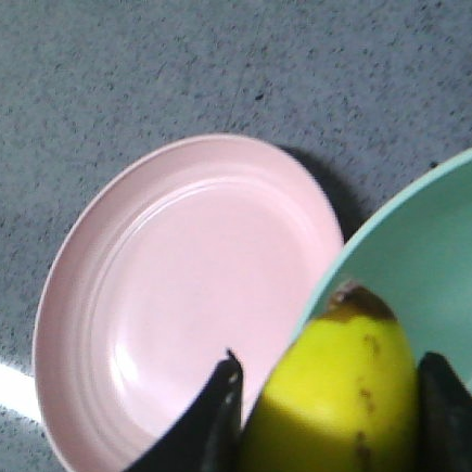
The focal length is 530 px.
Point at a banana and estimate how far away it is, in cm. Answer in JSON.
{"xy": [329, 442], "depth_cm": 8.2}
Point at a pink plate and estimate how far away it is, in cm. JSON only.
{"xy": [195, 259], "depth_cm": 31.7}
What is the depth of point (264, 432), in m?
0.09
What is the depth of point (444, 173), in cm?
16.9
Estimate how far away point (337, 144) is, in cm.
30.7
